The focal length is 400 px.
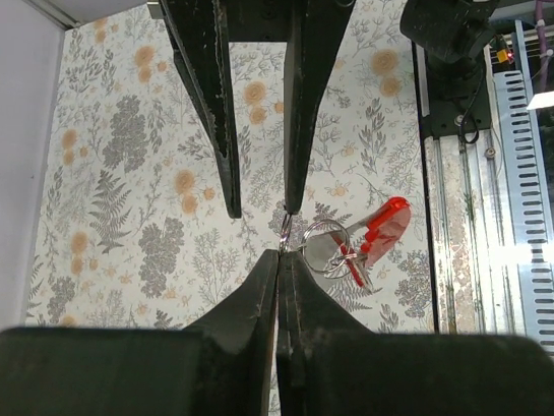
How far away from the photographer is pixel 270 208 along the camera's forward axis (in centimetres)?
57.4

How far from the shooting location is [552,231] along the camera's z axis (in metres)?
0.431

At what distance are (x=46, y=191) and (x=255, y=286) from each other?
805 mm

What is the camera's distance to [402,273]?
1.594 ft

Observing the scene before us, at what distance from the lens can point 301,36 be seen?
0.394 feet

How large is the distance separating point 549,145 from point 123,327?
648 millimetres

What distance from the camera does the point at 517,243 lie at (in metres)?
0.442

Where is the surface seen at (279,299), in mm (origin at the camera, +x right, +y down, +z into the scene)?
(1, 22, 96)

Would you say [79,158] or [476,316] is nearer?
[476,316]

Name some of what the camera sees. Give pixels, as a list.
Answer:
- red-tagged key [384, 227]
- keyring [333, 255]

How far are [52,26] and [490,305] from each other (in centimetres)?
98.6

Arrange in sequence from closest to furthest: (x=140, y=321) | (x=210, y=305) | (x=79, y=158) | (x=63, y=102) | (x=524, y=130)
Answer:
(x=524, y=130) < (x=210, y=305) < (x=140, y=321) < (x=79, y=158) < (x=63, y=102)

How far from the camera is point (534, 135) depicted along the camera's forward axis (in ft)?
1.504

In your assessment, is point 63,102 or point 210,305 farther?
point 63,102

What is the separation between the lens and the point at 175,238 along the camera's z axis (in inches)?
24.78

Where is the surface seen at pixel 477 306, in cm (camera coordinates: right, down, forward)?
(23.0, 11.3, 44.5)

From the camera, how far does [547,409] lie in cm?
2.9

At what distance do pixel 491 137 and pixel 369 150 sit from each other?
0.150m
